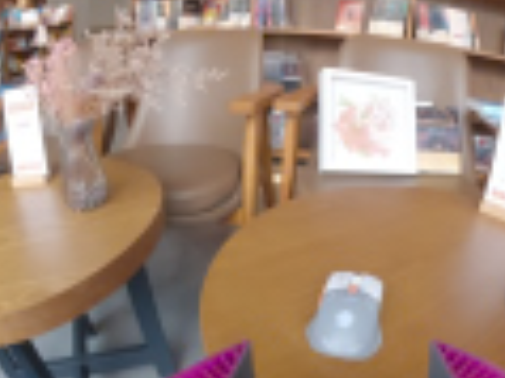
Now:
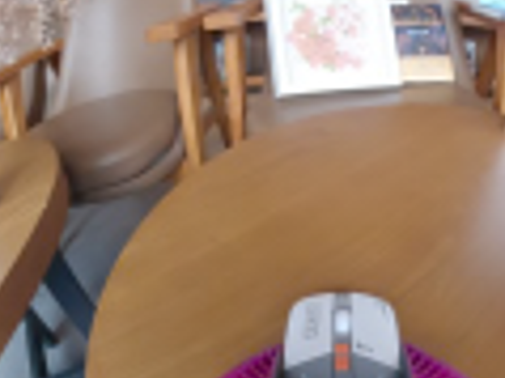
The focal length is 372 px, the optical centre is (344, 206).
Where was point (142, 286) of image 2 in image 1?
[239, 262]
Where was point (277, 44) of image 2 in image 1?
[325, 129]
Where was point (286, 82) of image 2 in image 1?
[328, 160]
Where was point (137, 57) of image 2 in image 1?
[208, 117]
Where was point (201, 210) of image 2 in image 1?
[275, 230]
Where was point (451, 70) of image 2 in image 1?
[460, 164]
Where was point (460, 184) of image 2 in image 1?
[435, 237]
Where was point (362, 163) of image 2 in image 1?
[376, 219]
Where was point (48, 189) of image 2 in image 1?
[158, 200]
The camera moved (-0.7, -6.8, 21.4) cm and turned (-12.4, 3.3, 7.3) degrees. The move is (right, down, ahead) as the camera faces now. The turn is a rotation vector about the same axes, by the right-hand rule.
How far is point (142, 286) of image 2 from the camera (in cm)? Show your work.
In image 1: (239, 262)
Lens distortion: too large to triangulate
Estimated depth ≈ 23.7 cm
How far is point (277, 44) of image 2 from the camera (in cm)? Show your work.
In image 1: (325, 129)
Lens distortion: too large to triangulate
Estimated depth ≈ 70.4 cm
